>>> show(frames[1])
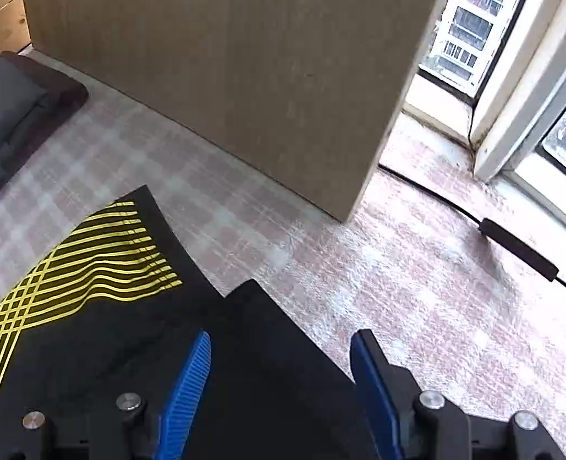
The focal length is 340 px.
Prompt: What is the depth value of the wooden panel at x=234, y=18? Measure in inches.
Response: 6.7

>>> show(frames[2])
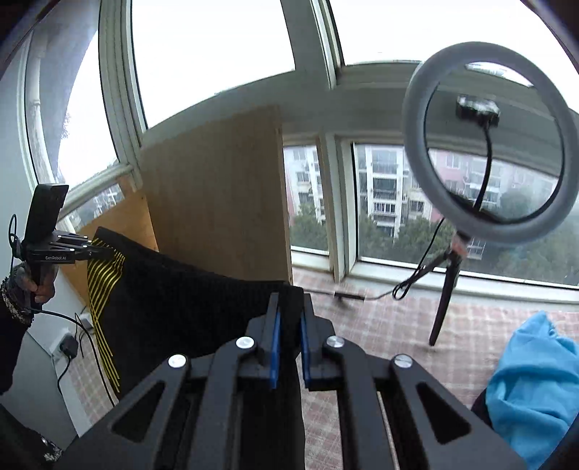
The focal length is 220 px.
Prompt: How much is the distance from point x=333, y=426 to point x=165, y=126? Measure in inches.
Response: 31.6

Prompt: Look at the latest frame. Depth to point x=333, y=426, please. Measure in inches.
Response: 9.8

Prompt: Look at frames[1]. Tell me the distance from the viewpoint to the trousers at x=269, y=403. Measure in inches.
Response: 6.9

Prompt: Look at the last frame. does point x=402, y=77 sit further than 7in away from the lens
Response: Yep.

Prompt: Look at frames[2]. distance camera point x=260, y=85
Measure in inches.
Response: 13.6

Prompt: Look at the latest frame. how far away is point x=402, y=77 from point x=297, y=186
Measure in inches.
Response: 13.1

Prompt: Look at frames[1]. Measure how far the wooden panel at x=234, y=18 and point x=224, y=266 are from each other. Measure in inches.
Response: 6.1

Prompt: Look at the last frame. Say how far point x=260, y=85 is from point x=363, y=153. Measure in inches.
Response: 9.5

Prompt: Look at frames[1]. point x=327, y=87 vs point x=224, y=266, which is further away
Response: point x=224, y=266

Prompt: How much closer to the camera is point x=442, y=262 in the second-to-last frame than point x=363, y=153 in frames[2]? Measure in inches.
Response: 6.8

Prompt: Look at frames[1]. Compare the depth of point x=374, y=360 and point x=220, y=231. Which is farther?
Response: point x=220, y=231

